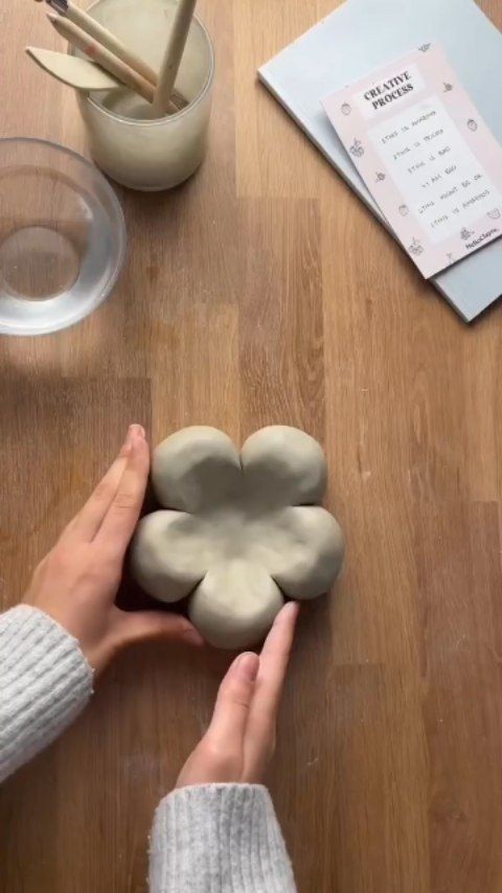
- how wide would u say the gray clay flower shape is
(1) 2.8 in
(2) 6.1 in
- 2
